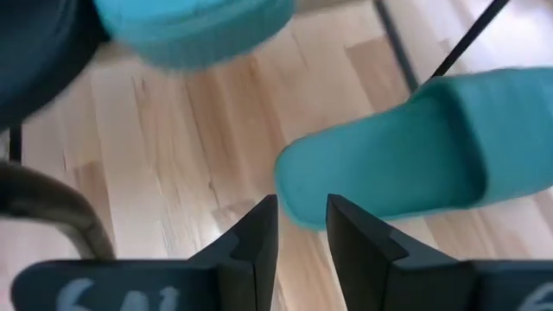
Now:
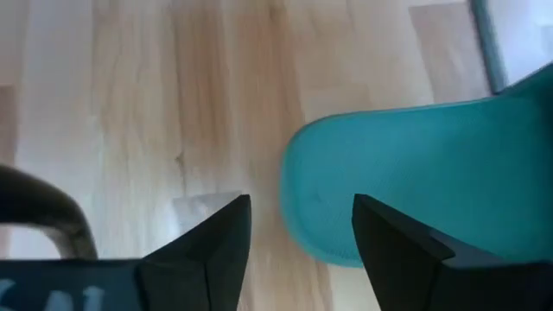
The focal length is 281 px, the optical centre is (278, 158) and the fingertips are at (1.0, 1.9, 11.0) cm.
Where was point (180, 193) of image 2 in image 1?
[215, 206]
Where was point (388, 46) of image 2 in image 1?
[335, 80]
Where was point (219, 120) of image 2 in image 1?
[231, 154]
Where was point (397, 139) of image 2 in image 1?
[344, 145]
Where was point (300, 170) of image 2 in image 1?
[286, 177]
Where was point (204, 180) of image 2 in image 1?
[229, 195]
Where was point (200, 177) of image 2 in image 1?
[226, 194]
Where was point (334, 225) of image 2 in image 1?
[314, 206]
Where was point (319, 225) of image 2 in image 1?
[304, 208]
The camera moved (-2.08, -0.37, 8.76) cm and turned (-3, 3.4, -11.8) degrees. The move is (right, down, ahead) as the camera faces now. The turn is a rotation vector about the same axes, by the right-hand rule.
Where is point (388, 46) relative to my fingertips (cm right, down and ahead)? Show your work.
In image 1: (335, 80)
Lens distortion: small
Corrected for the turn = (335, 80) rotated by (3, -3.4, 11.8) degrees = (335, 77)
Shift in x = 335 - 388 = -53 px
Pixels from centre = 335 - 278 = 57 px
Depth = (focal length * move right - pixels from centre * move ahead) / shift = (281 * (-2.08) - 57 * 8.76) / (-53) = (-584.48 - 499.32) / (-53) = -1083.8 / (-53) = 20.4 cm
Right of the camera = (x - centre x) * depth / focal length = (388 - 278) * 20.4 / 281 = 8.0 cm
Down from the camera = (y - centre y) * depth / focal length = (46 - 158) * 20.4 / 281 = -8.1 cm
Offset = (right, down, depth) - fingertips = (8.0, -8.1, 20.4) - (1.0, 1.9, 11.0) = (7.0, -10.0, 9.4) cm
Between the fingers? no
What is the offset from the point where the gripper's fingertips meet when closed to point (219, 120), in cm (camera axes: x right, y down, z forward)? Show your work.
In image 1: (231, 154)
Lens distortion: small
Corrected for the turn = (231, 154) rotated by (3, -3.4, 11.8) degrees = (217, 128)
Shift in y = 128 - 120 = 8 px, too small to triangulate
Depth: about 18.2 cm
Right of the camera = (x - centre x) * depth / focal length = (219 - 278) * 18.2 / 281 = -3.8 cm
Down from the camera = (y - centre y) * depth / focal length = (120 - 158) * 18.2 / 281 = -2.5 cm
Offset = (right, down, depth) - fingertips = (-3.8, -2.5, 18.2) - (1.0, 1.9, 11.0) = (-4.8, -4.4, 7.2) cm
Between the fingers? no
